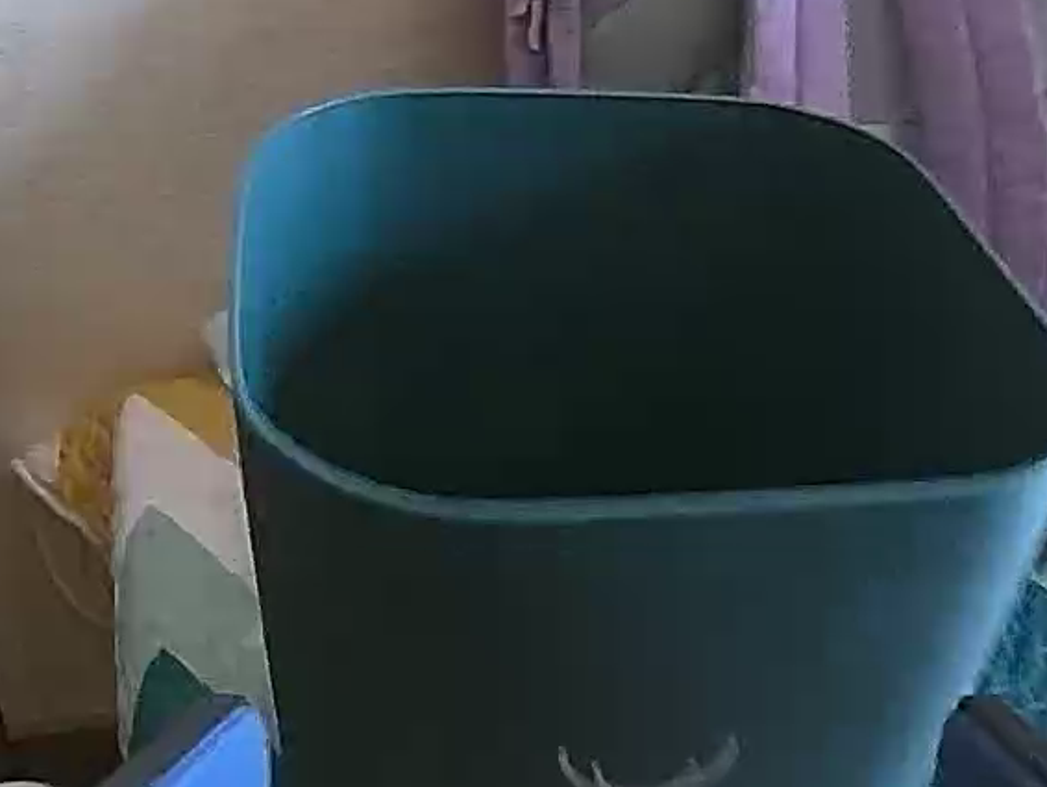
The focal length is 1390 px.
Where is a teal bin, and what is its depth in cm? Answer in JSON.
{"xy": [653, 436], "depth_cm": 54.5}
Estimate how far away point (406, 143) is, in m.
0.464
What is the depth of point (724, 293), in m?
0.511
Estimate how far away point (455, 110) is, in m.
0.463
